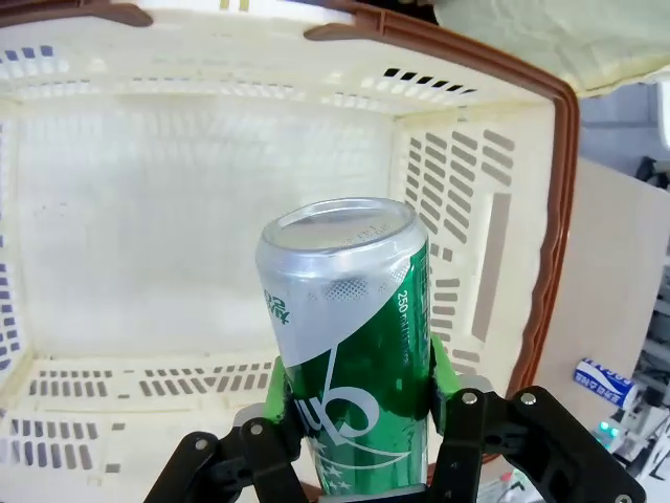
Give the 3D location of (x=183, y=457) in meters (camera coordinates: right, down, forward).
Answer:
(-0.041, 0.055, 0.088)

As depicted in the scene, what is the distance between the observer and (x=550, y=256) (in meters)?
0.20

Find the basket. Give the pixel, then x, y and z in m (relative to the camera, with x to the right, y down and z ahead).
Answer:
(158,220), at (-0.152, -0.032, 0.302)

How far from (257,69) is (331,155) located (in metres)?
0.15

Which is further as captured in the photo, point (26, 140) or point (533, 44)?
point (533, 44)

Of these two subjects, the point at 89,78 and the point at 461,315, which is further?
the point at 461,315

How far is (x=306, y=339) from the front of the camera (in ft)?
0.33

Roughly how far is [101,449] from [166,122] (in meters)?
0.26

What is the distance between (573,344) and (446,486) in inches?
25.74

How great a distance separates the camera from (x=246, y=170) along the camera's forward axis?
1.049 ft

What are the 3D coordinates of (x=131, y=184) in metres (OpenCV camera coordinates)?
(-0.173, -0.062, 0.286)

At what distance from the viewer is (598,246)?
21.23 inches

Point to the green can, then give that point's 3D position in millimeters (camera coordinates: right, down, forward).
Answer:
(351,347), at (4, 24, 99)

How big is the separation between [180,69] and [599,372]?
2.498 ft

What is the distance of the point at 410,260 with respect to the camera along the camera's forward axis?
98 mm

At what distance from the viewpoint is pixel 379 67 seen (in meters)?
0.18

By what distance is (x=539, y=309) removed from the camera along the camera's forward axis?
20.8 cm

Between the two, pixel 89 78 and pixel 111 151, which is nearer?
pixel 89 78

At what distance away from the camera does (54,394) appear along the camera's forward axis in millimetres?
235
